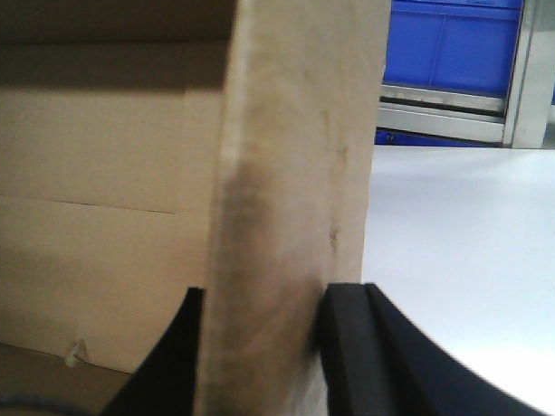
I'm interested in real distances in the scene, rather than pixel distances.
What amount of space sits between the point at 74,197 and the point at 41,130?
0.07 metres

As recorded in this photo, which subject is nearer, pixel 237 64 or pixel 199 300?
pixel 237 64

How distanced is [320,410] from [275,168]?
0.10 m

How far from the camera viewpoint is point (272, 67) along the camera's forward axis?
76 millimetres

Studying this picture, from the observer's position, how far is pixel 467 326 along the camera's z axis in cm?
51.1

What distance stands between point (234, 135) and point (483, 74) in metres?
0.83

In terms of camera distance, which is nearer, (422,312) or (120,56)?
(120,56)

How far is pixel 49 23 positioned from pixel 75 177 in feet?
0.39

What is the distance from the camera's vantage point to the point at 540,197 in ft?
2.19

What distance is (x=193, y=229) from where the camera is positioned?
13.57 inches

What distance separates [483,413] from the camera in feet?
0.21

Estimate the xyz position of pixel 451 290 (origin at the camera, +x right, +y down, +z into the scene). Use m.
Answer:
(0.209, 0.099, 0.552)

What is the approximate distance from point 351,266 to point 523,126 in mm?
708

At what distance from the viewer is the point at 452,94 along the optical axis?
81.1cm

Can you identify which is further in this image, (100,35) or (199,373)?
(100,35)

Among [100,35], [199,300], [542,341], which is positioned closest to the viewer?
[199,300]

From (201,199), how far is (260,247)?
28.4 cm

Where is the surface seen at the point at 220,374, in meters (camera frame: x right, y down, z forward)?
(-0.009, 0.025, 0.069)

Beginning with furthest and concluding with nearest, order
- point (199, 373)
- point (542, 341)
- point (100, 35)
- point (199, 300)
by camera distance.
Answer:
point (542, 341) → point (100, 35) → point (199, 300) → point (199, 373)

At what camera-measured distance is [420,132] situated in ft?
2.73

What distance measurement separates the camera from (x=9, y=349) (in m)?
0.38

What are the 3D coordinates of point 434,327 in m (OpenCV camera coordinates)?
(0.175, 0.134, 0.513)

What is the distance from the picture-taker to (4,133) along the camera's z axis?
40.5 centimetres
